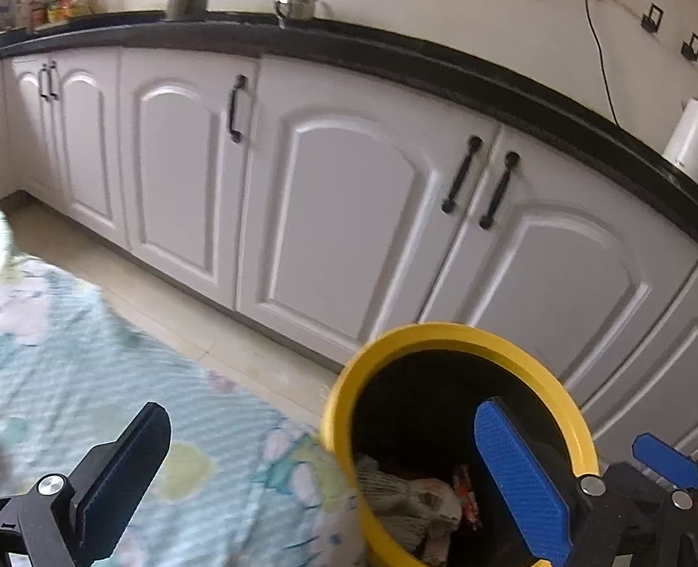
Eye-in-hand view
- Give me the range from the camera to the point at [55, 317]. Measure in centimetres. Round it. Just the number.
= 21
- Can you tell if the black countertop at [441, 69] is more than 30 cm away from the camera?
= yes
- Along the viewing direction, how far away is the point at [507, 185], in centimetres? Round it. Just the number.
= 49
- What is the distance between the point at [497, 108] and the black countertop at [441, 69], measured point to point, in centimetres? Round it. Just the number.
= 9
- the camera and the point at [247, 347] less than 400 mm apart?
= no
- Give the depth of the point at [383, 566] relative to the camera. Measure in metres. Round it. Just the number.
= 0.19
